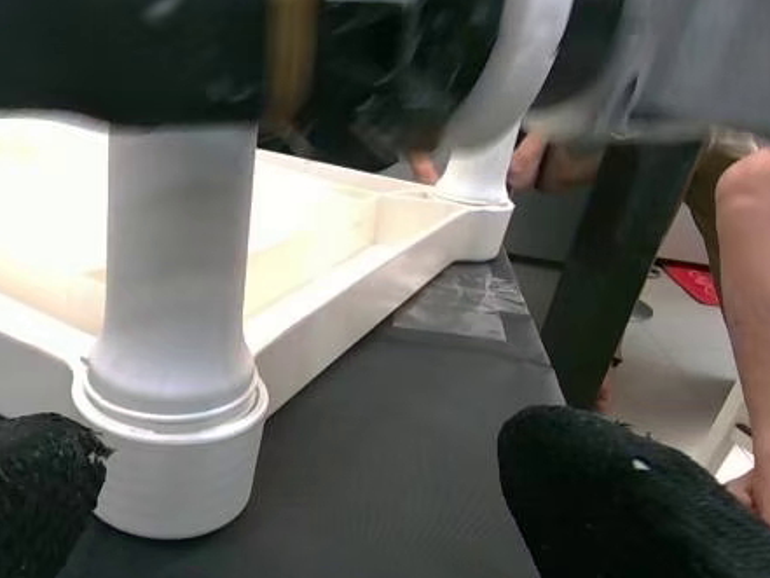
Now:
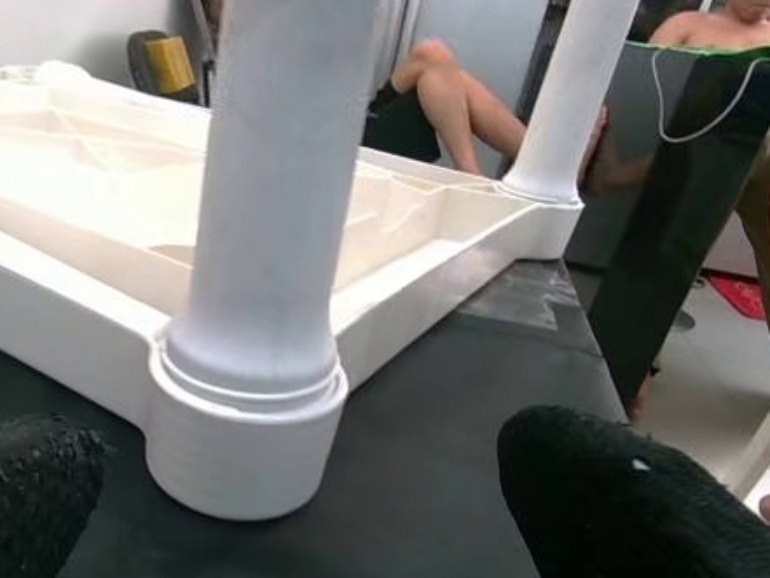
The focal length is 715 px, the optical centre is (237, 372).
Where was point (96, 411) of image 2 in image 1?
hidden
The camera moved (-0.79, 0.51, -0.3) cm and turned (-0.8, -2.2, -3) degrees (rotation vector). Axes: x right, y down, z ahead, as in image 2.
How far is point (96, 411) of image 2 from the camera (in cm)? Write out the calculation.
In image 1: hidden, so can't triangulate
Depth by eye ≈ 26.3 cm
